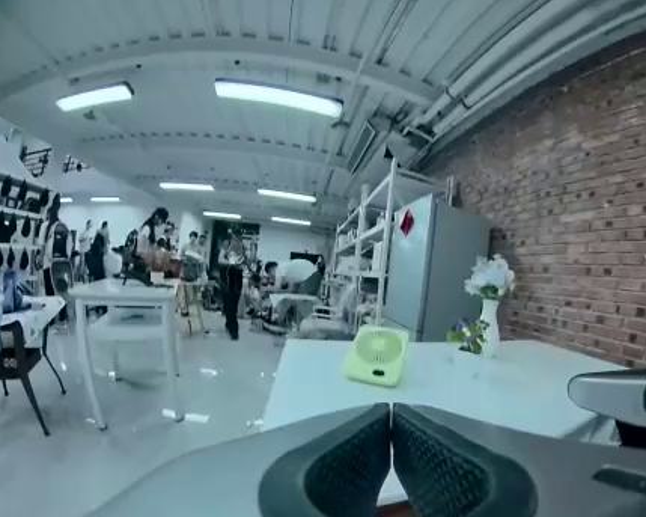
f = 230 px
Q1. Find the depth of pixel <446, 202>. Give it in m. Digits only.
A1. 1.85

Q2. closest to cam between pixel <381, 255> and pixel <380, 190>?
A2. pixel <381, 255>

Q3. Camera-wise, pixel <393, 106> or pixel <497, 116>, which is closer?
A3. pixel <497, 116>

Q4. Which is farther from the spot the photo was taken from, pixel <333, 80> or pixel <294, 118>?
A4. pixel <294, 118>

